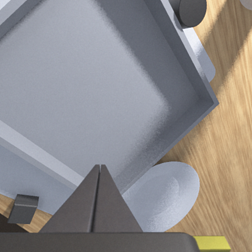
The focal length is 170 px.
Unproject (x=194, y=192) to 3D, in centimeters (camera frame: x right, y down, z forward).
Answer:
(14.4, 13.8, 37.2)

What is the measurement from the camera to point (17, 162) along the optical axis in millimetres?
237

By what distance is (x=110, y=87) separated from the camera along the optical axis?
0.785 feet

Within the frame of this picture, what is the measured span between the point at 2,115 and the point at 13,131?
0.073 ft

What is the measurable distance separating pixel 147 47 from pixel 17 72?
16.6 cm

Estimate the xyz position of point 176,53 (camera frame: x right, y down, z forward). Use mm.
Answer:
(72, -104, 246)

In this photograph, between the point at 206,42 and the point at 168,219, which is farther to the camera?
the point at 168,219

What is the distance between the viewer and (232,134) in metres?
0.370

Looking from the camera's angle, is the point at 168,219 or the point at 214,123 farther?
the point at 168,219

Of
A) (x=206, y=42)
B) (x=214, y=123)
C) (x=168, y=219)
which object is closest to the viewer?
(x=206, y=42)

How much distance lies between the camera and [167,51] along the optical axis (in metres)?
0.247

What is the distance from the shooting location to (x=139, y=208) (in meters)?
0.351

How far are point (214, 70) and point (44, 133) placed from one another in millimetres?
286

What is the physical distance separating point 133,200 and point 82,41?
0.939 feet

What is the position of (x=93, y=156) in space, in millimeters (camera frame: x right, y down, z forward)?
(-51, 47, 272)

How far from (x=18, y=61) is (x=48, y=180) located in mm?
171

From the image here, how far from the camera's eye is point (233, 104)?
1.112 ft

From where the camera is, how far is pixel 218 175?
0.407 m

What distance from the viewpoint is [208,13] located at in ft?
0.823

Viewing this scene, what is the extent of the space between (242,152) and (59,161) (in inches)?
15.47

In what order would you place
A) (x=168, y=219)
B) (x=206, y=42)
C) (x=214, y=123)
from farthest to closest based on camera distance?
(x=168, y=219) > (x=214, y=123) > (x=206, y=42)

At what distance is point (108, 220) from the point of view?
0.264 feet
